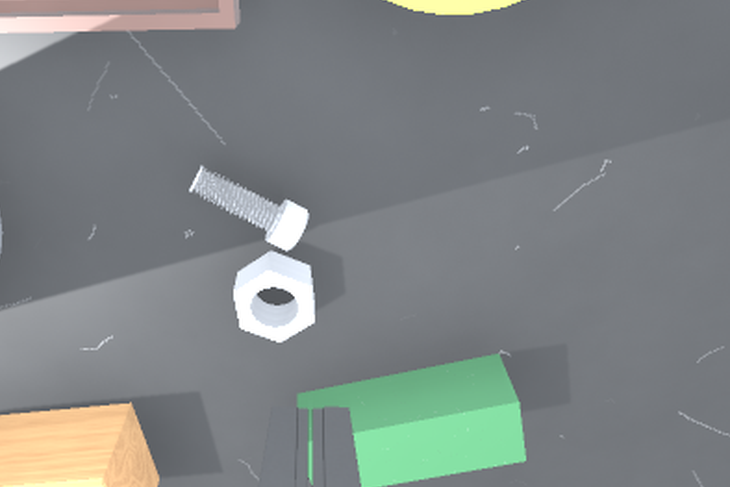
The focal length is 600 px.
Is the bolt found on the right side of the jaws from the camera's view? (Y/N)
N
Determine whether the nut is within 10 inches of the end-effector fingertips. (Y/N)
Y
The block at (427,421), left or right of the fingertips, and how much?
2.0 inches to the right
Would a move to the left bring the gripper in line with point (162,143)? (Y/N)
Y
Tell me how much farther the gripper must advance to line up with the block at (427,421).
4.0 inches
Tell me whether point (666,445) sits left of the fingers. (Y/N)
N
